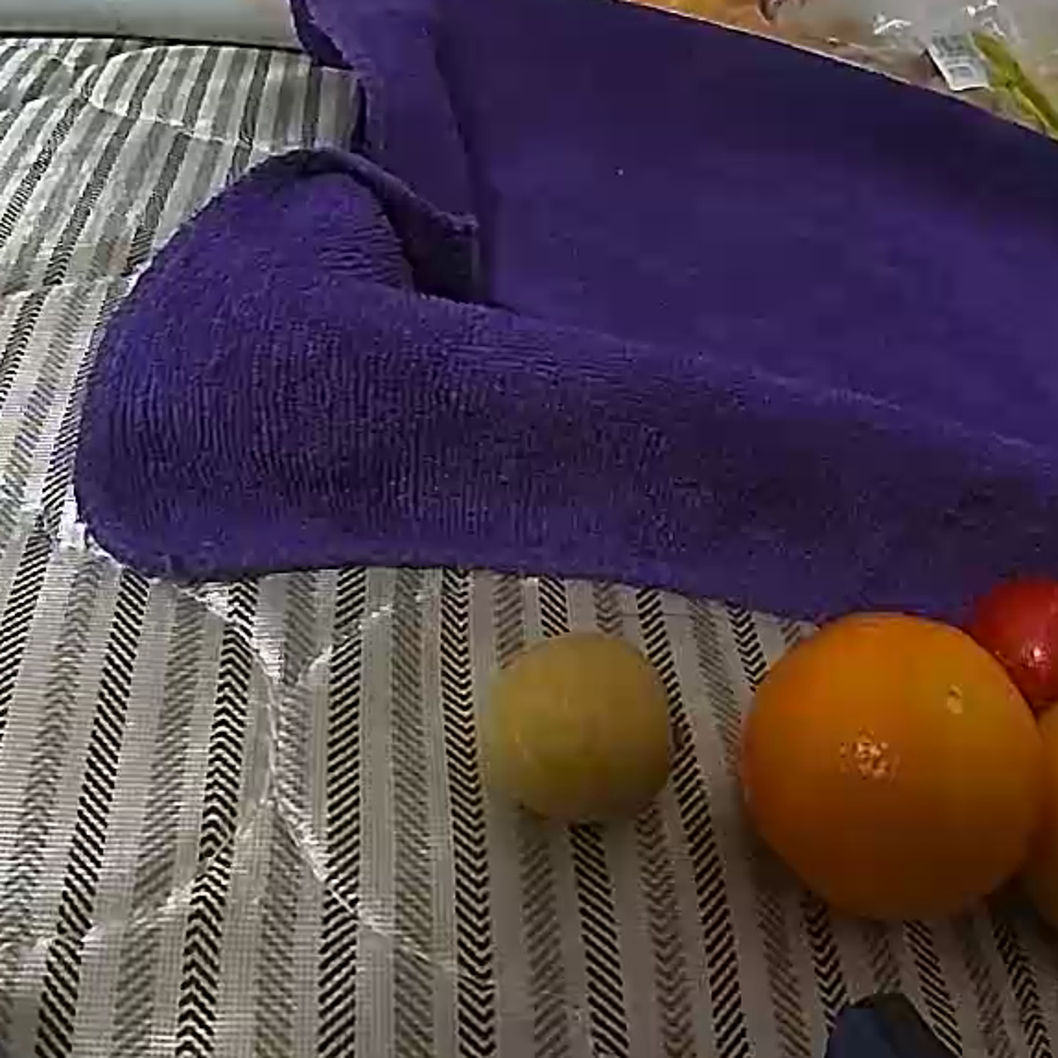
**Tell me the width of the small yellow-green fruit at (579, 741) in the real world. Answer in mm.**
23 millimetres.

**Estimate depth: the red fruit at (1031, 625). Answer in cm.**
16 centimetres.

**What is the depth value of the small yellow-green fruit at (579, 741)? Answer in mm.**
134 millimetres.

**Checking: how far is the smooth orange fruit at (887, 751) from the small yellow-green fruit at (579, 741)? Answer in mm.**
37 millimetres.

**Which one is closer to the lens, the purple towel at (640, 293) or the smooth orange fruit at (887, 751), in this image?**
The smooth orange fruit.

